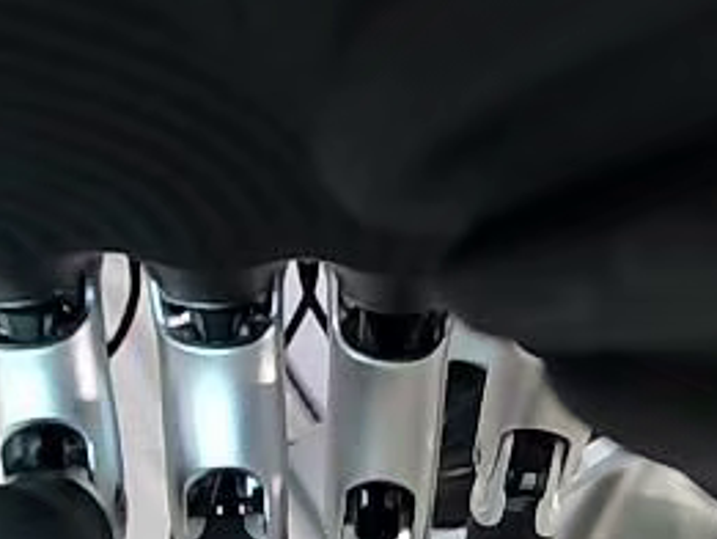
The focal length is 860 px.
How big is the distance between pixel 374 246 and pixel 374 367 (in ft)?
0.130

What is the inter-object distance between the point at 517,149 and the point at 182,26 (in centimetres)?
2.5

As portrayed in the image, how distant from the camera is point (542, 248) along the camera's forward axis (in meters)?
0.069

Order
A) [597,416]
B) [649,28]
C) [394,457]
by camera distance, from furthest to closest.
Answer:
[394,457] > [597,416] > [649,28]

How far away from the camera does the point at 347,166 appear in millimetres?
74

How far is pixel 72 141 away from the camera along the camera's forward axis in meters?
0.077

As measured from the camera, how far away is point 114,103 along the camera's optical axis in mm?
73

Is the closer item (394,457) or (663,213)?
(663,213)

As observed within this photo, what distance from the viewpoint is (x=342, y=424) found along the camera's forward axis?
129mm

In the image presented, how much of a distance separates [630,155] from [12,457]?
0.090 m

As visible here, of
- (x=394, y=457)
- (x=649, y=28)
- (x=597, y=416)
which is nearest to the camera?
(x=649, y=28)

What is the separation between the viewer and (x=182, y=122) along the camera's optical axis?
0.074 m

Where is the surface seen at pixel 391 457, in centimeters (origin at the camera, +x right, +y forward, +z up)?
(0.5, 12.9, -2.9)

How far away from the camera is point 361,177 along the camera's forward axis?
7.4cm

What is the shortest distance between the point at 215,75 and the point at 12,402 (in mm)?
65

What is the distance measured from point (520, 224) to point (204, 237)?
0.105ft

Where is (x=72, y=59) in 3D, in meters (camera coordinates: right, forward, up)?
(-0.021, 0.069, 0.015)

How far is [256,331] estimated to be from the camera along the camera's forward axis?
0.410 ft

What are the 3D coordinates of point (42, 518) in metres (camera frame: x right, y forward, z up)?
(-0.040, 0.105, -0.031)

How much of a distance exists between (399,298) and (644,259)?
48 mm

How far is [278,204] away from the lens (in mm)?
82

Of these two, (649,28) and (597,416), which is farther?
(597,416)
